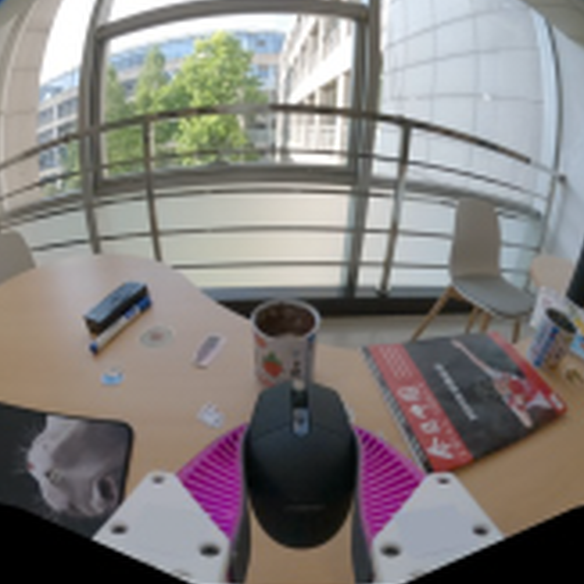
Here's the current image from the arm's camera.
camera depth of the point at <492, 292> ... 1.20 m
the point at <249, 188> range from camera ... 1.54 m
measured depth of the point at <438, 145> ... 1.47 m
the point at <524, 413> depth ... 0.30 m
